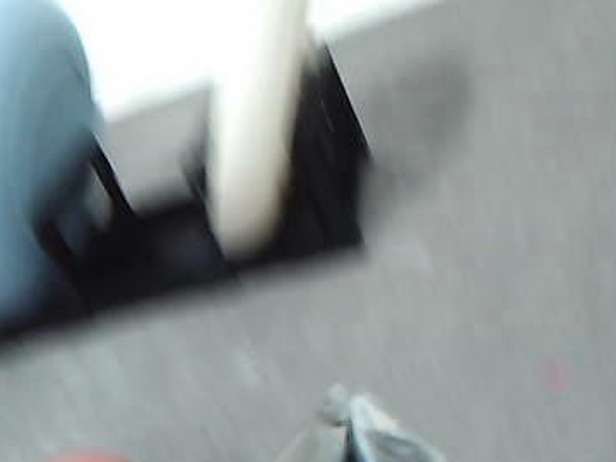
Distance of the surface at (228, 271) from the lens? Give it in cm.
~45.4 centimetres.
Distance of the surface at (423, 271) from the lens? Give it in cm.
~40.1 centimetres.
Distance of the surface at (562, 16) from the lens? Give it in cm.
~59.7 centimetres.
Distance of the surface at (117, 29) from the lens? Give it in cm.
~82.1 centimetres.
Distance of the surface at (161, 38) from the lens? Give it in cm.
~82.1 centimetres.
Distance of the surface at (367, 48) from the lens? Give it in cm.
~70.8 centimetres.
Depth to the surface at (365, 370), please. Give it in cm.
~35.7 centimetres.
